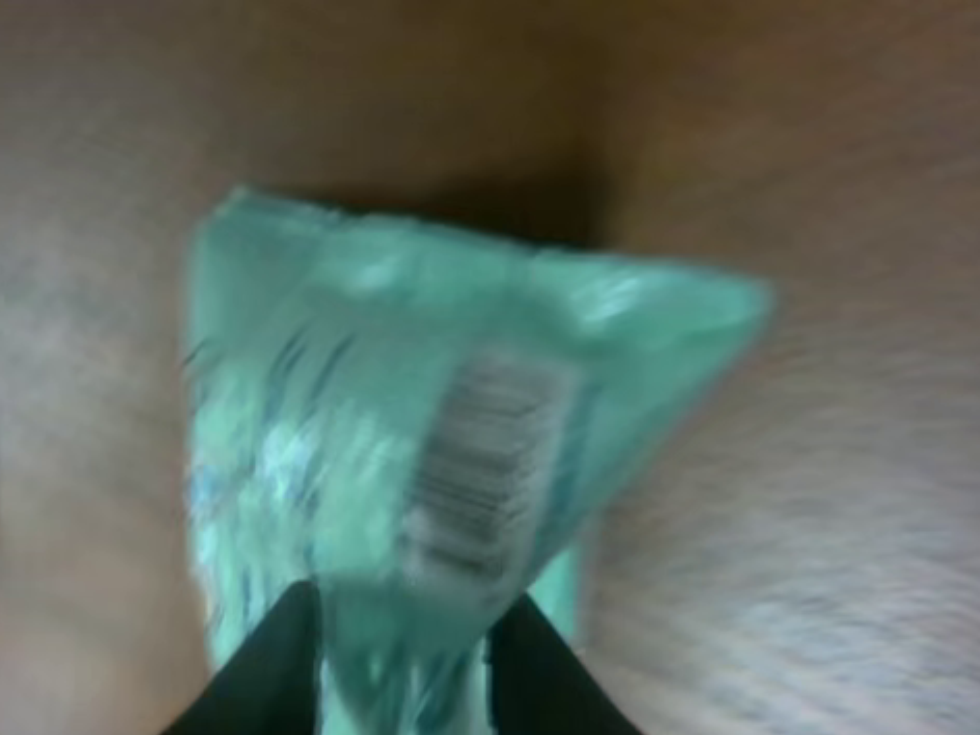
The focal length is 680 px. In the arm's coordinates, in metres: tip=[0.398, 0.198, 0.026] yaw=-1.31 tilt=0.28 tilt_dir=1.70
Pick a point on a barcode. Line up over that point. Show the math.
Barcode: at (493, 443)
Going straight down, the gripper lands at: (395, 619)
Error right in the image: about 0.012 m
Error up in the image: about 0.031 m
Image right, in the arm's axes = (cos(yaw), sin(yaw)) = (cos(-1.31), sin(-1.31)) = (0.258, -0.966)
Image up, in the arm's axes = (-sin(yaw), cos(yaw)) = (0.966, 0.258)
Move = error right * image right + error up * image up = 0.012 * (0.258, -0.966) + 0.031 * (0.966, 0.258) = (0.033, -0.004) m
Goal = tip + move = (0.398, 0.198) + (0.033, -0.004) = (0.431, 0.194) m
Length of the move = sqrt(0.033^2 + (-0.004)^2) = 0.033 m
Already lined up (within 0.02 m)? 0.033 >= 0.02, so no
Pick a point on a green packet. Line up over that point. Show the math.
Green packet: at (447, 374)
Going straight down, the gripper lands at: (395, 619)
Error right in the image: about 0.006 m
Error up in the image: about 0.037 m
Image right, in the arm's axes = (cos(yaw), sin(yaw)) = (cos(-1.31), sin(-1.31)) = (0.258, -0.966)
Image up, in the arm's axes = (-sin(yaw), cos(yaw)) = (0.966, 0.258)
Move = error right * image right + error up * image up = 0.006 * (0.258, -0.966) + 0.037 * (0.966, 0.258) = (0.037, 0.004) m
Goal = tip + move = (0.398, 0.198) + (0.037, 0.004) = (0.435, 0.202) m
Length of the move = sqrt(0.037^2 + 0.004^2) = 0.037 m
Already lined up (within 0.02 m)? 0.037 >= 0.02, so no
